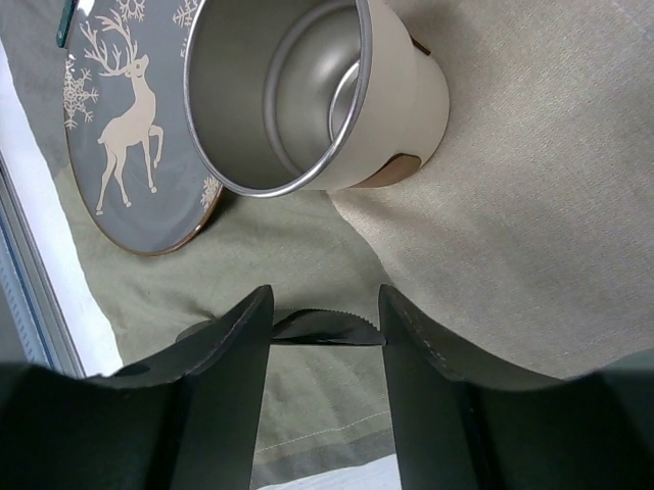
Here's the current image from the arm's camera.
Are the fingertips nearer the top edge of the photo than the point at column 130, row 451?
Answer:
Yes.
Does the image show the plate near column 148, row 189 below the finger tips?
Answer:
No.
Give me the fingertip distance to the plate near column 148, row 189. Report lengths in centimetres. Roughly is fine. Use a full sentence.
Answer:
From the end effector fingertips to the plate it is 20 centimeters.
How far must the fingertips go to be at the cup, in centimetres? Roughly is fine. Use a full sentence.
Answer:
The gap from the gripper tips to the cup is around 10 centimeters.
